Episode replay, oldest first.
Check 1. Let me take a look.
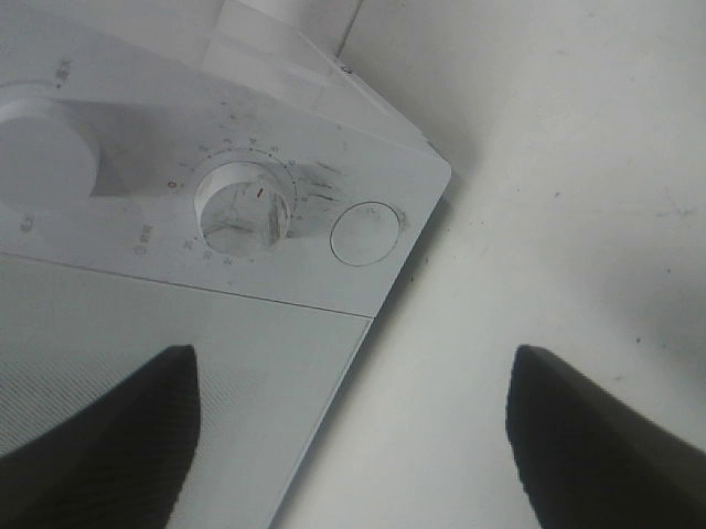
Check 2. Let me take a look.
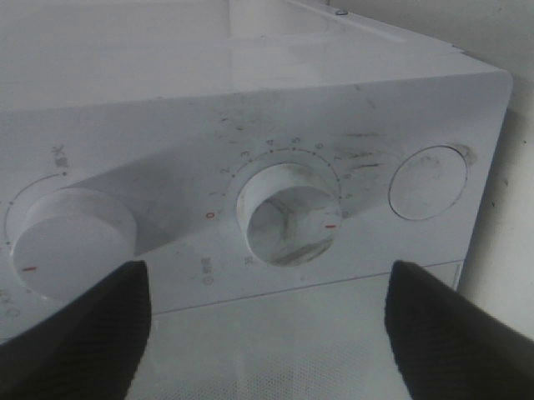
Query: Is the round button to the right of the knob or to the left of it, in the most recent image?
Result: right
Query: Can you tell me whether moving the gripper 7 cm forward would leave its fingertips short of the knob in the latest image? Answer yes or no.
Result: no
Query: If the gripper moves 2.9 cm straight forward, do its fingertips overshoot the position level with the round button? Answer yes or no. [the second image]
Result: no
